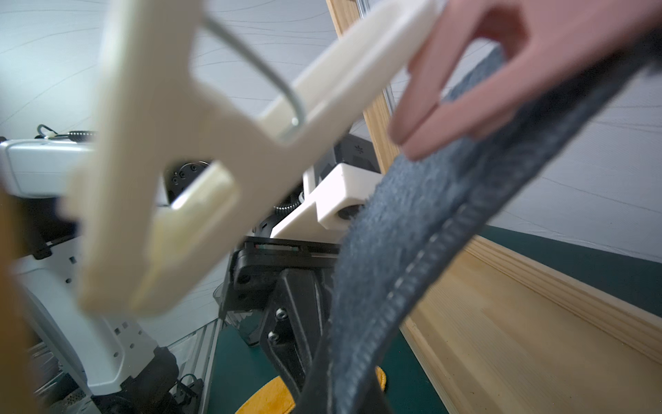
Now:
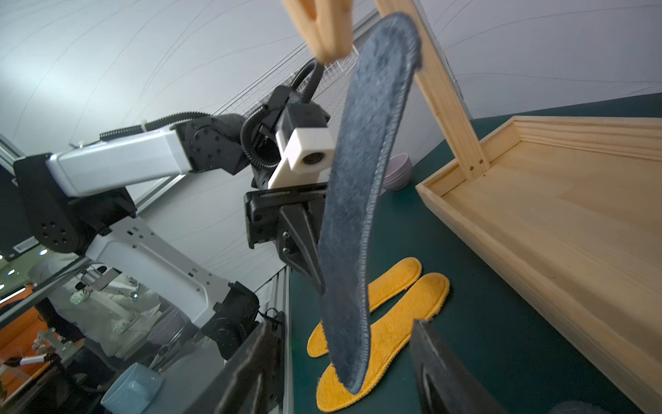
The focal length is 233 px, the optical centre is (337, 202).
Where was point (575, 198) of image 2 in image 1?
[493, 316]
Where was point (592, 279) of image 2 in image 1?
[501, 402]
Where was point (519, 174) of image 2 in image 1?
[454, 278]
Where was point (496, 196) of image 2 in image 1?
[434, 295]
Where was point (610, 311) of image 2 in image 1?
out of view
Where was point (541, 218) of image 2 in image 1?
[467, 329]
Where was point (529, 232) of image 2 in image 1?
[457, 340]
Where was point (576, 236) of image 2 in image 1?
[492, 354]
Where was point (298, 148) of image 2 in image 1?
moved
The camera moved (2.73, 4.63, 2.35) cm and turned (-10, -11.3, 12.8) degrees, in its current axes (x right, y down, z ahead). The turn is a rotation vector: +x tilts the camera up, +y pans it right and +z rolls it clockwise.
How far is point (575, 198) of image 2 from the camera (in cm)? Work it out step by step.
Same point in image 1: (493, 316)
Lens distortion: small, but non-square pixels can throw off triangulation
Depth ≈ 31.1 cm
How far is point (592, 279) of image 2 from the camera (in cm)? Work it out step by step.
Same point in image 1: (501, 402)
Lens distortion: small, but non-square pixels can throw off triangulation
Depth ≈ 23.2 cm
